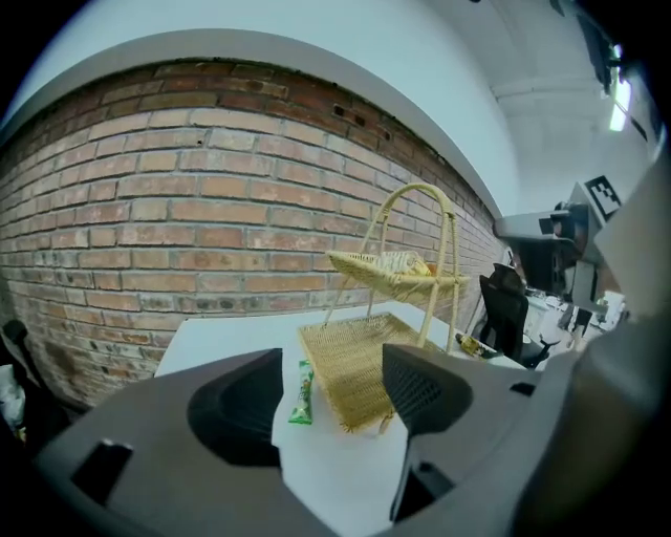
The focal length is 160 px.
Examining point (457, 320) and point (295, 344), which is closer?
point (295, 344)

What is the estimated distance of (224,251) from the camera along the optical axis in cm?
33.6

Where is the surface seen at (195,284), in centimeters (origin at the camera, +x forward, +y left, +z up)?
(31.9, 34.4, -3.7)

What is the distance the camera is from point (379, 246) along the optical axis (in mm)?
546

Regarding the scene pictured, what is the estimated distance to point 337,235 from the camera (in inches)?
18.19

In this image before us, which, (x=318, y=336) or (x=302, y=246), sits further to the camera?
(x=302, y=246)

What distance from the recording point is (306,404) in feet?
0.637

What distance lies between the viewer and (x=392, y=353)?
74 mm

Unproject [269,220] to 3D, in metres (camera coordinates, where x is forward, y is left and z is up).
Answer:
(0.368, 0.159, 0.122)

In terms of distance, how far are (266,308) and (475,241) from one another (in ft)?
4.852

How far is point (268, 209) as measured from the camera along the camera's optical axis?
14.16 inches

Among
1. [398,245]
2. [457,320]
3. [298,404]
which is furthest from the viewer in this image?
[457,320]

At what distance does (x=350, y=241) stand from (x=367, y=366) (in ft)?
1.142

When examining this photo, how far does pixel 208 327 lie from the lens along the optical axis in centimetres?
31.7

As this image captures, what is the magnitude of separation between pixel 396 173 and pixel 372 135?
0.158 metres

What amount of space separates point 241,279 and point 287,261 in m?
0.129

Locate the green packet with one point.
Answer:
[303,394]

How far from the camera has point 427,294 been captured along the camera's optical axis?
16.3 cm
